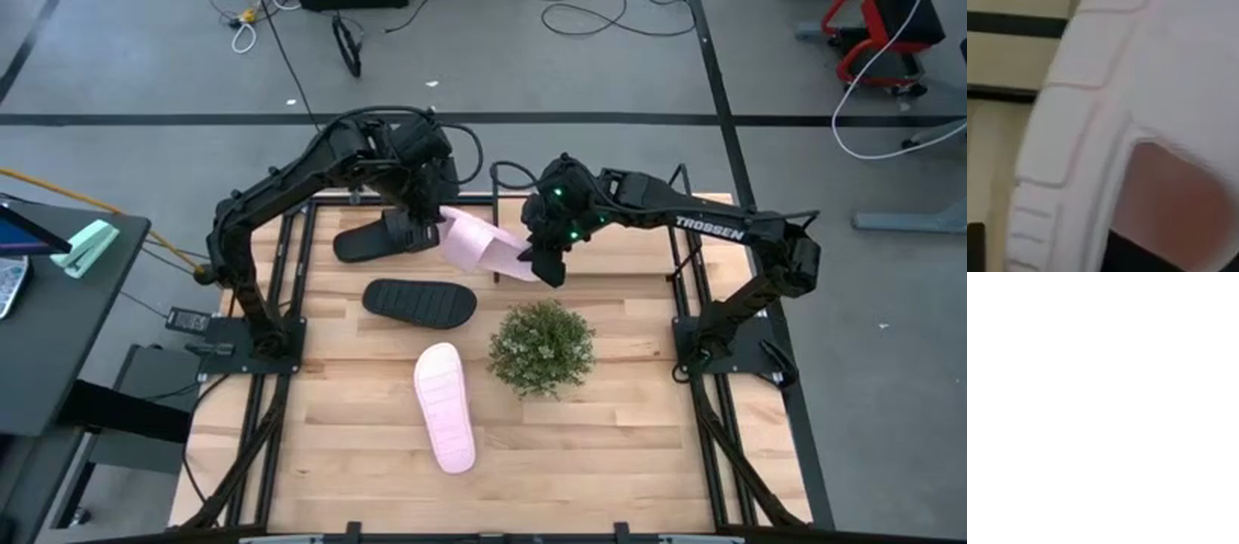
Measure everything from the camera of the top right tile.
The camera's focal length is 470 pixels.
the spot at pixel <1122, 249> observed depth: 9.1 centimetres
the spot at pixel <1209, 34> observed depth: 9.8 centimetres
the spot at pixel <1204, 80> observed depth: 9.7 centimetres
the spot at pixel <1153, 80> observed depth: 9.2 centimetres
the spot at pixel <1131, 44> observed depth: 9.2 centimetres
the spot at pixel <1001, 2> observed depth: 37.0 centimetres
